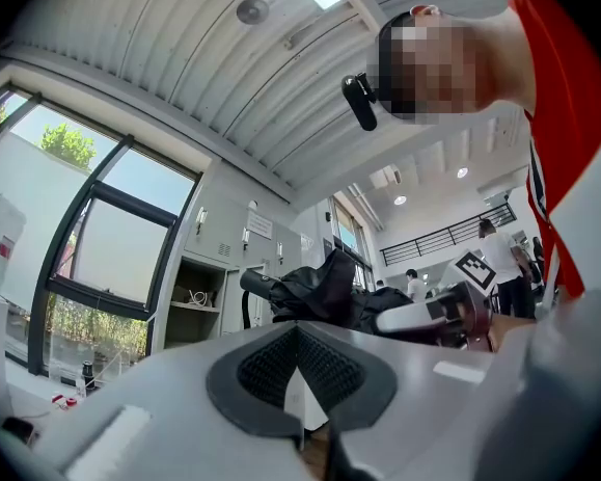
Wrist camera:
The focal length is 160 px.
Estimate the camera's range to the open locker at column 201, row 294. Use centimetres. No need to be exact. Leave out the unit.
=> 69
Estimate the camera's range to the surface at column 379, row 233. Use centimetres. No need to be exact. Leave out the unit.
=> 592
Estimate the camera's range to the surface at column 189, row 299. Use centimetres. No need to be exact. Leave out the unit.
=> 71
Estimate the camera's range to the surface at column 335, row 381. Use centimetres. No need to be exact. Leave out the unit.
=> 7
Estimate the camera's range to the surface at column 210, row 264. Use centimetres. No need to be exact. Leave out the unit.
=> 70
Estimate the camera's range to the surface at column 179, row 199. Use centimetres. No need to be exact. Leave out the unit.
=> 132
